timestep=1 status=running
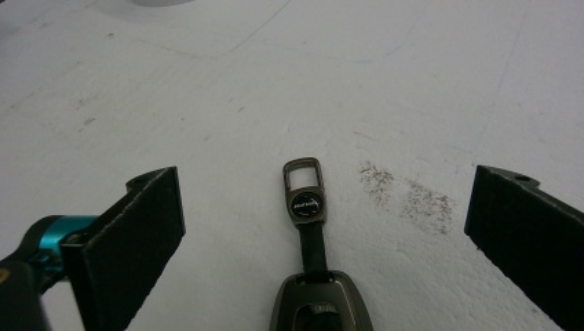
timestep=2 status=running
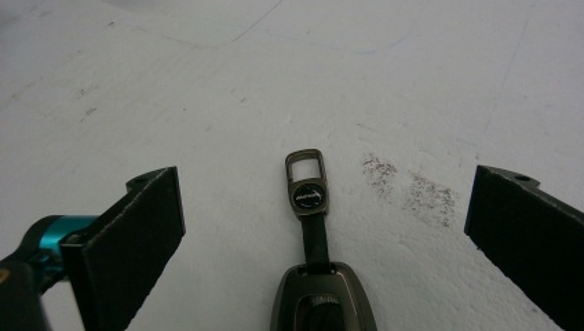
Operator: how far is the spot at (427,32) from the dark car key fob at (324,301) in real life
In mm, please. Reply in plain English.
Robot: The spot at (427,32) lies at a distance from the dark car key fob at (324,301) of about 211 mm.
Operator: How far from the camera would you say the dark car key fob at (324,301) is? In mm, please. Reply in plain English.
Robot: The distance between the lens and the dark car key fob at (324,301) is 112 mm.
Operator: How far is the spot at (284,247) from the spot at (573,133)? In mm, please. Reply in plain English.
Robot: The spot at (284,247) and the spot at (573,133) sit about 164 mm from each other.
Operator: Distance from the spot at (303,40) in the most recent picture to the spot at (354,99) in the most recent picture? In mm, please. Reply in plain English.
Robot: The segment joining the spot at (354,99) in the most recent picture and the spot at (303,40) in the most recent picture has a length of 81 mm.
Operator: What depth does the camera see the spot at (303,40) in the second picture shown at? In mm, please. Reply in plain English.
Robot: Looking through the camera, the spot at (303,40) in the second picture shown is about 242 mm away.
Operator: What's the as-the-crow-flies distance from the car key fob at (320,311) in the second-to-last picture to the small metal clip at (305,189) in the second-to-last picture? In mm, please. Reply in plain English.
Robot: The Euclidean distance from the car key fob at (320,311) in the second-to-last picture to the small metal clip at (305,189) in the second-to-last picture measures 62 mm.
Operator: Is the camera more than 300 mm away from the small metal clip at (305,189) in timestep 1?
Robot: no
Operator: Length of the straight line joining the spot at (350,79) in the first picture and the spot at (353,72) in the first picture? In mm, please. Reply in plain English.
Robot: The distance separating the spot at (350,79) in the first picture and the spot at (353,72) in the first picture is roughly 8 mm.
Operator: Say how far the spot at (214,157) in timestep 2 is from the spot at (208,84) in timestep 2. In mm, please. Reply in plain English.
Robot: As the crow flies, the spot at (214,157) in timestep 2 to the spot at (208,84) in timestep 2 is 72 mm.
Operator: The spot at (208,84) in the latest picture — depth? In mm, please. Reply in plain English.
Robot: The distance from the camera to the spot at (208,84) in the latest picture is 227 mm.
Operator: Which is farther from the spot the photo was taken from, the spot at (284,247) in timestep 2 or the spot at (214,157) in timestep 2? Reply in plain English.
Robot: Of the spot at (284,247) in timestep 2 and the spot at (214,157) in timestep 2, the one farther from the camera is the spot at (214,157) in timestep 2.
